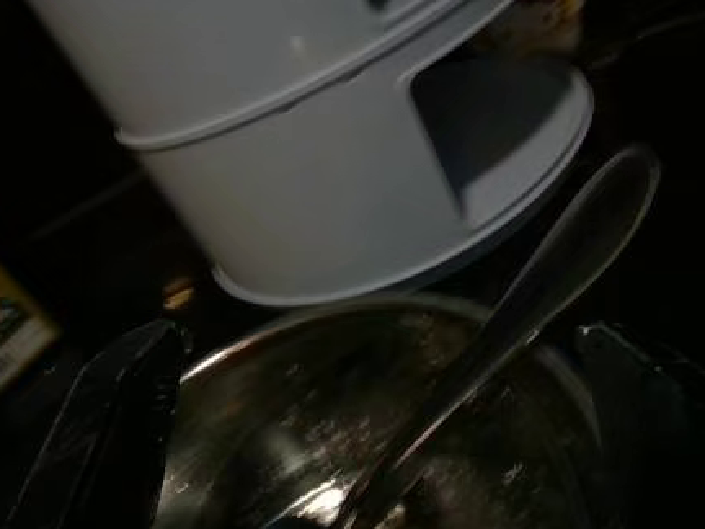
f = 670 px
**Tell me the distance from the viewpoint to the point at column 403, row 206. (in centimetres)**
around 29.1 centimetres

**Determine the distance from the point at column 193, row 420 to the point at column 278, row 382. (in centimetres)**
around 2.9 centimetres

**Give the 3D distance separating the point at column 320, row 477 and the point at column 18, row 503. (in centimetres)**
around 14.3 centimetres

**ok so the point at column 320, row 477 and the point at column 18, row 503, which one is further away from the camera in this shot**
the point at column 320, row 477

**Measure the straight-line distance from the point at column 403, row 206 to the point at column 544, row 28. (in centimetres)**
around 21.0 centimetres

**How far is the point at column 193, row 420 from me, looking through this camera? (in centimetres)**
around 20.5 centimetres

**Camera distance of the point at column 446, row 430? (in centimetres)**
around 15.3 centimetres

